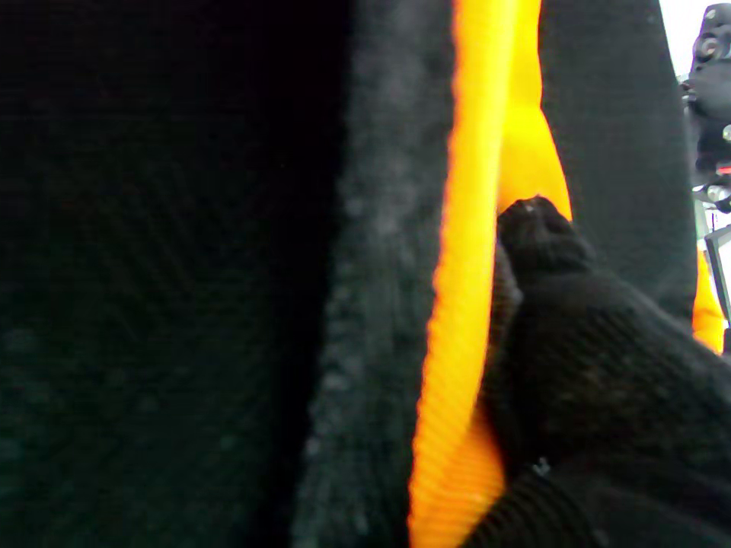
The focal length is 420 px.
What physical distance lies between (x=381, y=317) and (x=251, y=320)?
2.3cm

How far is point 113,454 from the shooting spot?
6.4 centimetres

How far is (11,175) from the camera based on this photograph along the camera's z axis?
0.204 ft

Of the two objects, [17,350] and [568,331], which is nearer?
[17,350]

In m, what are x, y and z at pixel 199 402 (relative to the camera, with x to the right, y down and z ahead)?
(-0.028, 0.021, 0.067)

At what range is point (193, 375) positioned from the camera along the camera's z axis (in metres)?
0.067

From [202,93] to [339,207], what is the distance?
30 mm

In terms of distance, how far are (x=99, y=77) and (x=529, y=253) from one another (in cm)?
9.8

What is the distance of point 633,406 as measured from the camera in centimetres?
7.5

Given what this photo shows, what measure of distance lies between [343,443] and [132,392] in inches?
1.43

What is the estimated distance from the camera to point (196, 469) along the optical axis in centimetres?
6.6

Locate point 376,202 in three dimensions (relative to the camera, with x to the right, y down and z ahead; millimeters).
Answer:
(2, -13, 74)

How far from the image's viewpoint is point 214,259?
6.9 centimetres

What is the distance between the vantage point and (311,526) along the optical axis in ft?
0.231

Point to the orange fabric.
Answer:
(464, 229)

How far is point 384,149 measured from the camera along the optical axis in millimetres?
74
